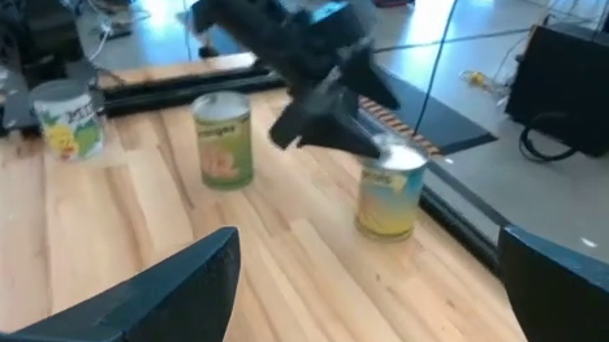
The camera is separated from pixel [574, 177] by 2010 millimeters.
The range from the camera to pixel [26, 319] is 374 millimeters.
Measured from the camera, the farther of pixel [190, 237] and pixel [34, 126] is pixel [34, 126].
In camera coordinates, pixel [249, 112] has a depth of 491 millimeters.
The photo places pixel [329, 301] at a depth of 393 millimeters.
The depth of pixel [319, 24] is 370 millimeters.
